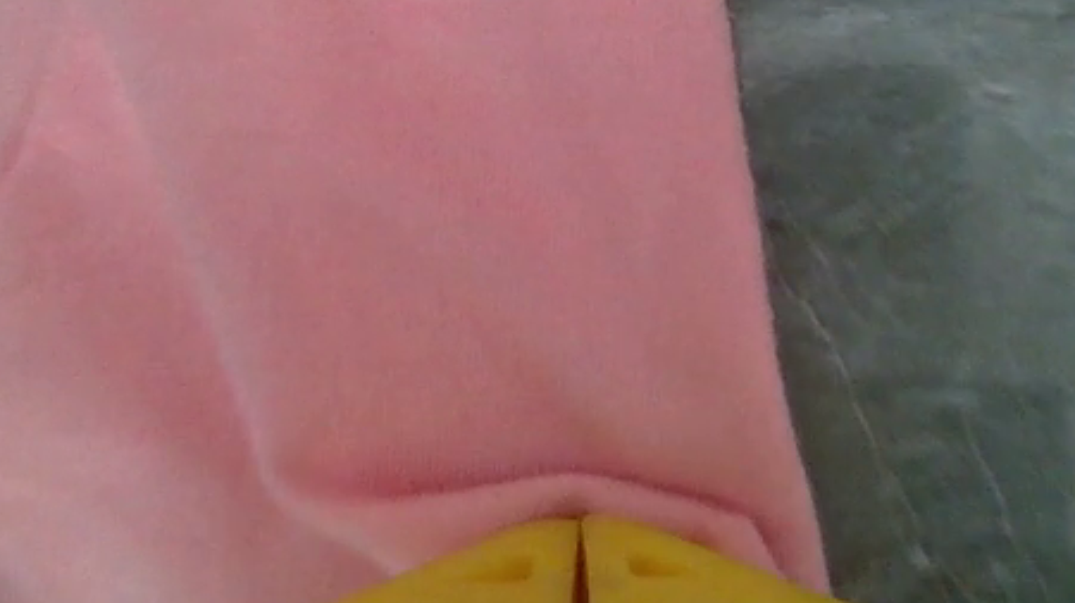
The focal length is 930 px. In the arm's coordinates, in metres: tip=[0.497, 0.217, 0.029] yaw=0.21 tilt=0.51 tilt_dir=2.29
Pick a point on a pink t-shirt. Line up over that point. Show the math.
Pink t-shirt: pixel (353, 75)
Where the gripper would land: (596, 537)
Error right in the picture ≈ -0.027 m
Error up in the picture ≈ 0.050 m
Picture right, in the arm's axes = (cos(yaw), sin(yaw)) = (cos(0.21), sin(0.21)) = (0.978, 0.208)
Picture up, in the arm's axes = (-sin(yaw), cos(yaw)) = (-0.208, 0.978)
Move = error right × picture right + error up × picture up = -0.027 × (0.978, 0.208) + 0.050 × (-0.208, 0.978) = (-0.037, 0.043) m
New position = tip + move = (0.497, 0.217) + (-0.037, 0.043) = (0.460, 0.260) m
Distance to move = √((-0.037)² + 0.043²) = 0.057 m
Lined up before the move (within 0.02 m)? 0.057 ≥ 0.02, so no
